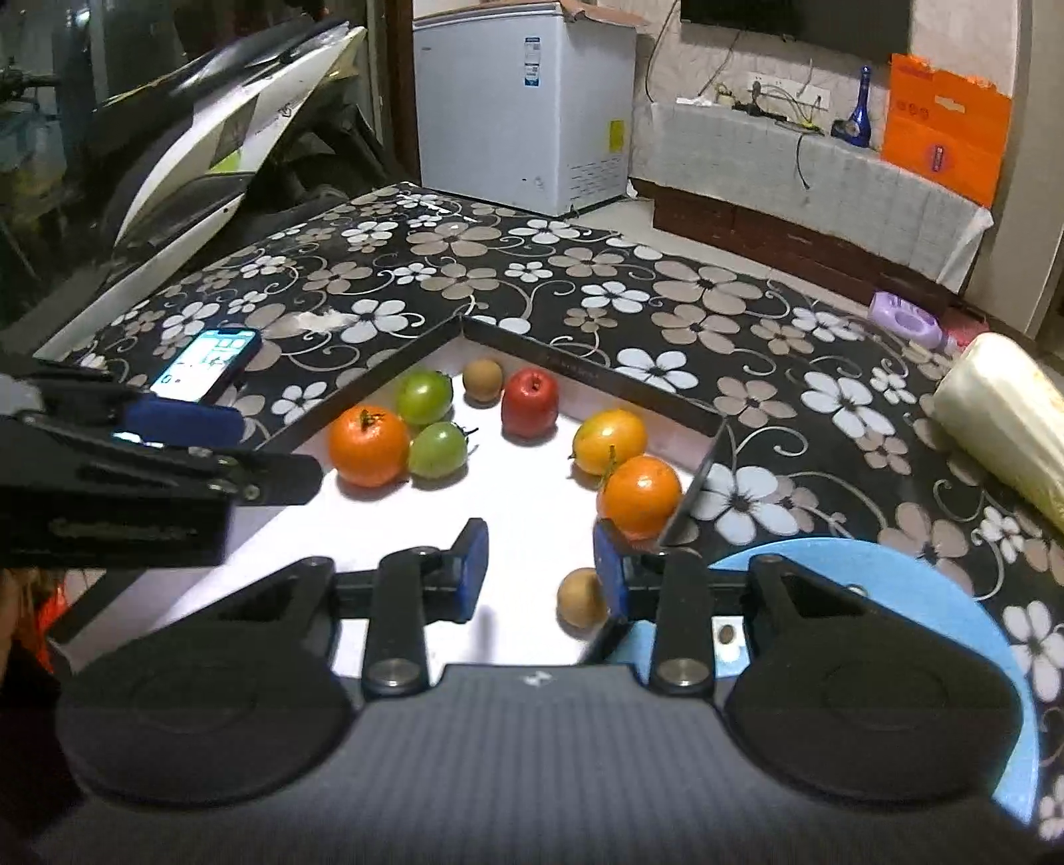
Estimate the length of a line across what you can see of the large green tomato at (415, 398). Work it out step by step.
Real span ≈ 3.1 cm
Edges: (396, 398), (452, 398)
Span in the image = 452 − 396 = 56 px
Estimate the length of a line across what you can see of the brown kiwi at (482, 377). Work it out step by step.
Real span ≈ 2.7 cm
Edges: (482, 358), (482, 403)
Span in the image = 403 − 358 = 45 px
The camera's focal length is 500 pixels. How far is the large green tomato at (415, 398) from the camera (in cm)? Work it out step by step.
Distance = focal length × real span ÷ span in the image = 500 × 3.1 ÷ 56 = 27.7 cm
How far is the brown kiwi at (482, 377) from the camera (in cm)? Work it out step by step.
Distance = focal length × real span ÷ span in the image = 500 × 2.7 ÷ 45 = 30.0 cm
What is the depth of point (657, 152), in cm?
161.8
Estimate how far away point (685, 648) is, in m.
0.063
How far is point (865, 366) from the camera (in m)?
0.341
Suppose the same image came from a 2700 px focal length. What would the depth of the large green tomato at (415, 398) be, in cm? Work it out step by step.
Distance = focal length × real span ÷ span in the image = 2700 × 3.1 ÷ 56 = 149.5 cm
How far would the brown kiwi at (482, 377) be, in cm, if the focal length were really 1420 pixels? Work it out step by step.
Distance = focal length × real span ÷ span in the image = 1420 × 2.7 ÷ 45 = 85.2 cm
